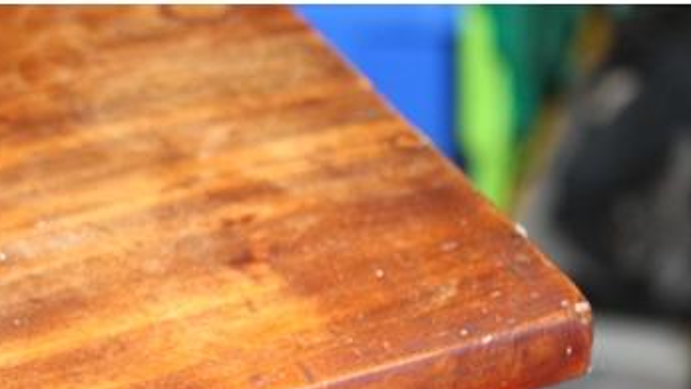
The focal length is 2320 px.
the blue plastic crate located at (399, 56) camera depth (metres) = 2.31
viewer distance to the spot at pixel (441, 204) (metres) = 1.29
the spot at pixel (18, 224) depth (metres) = 1.29
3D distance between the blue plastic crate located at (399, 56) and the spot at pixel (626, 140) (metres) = 0.29
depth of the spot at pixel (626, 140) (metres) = 2.44
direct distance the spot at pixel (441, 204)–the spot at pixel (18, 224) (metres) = 0.24
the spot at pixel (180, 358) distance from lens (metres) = 1.23
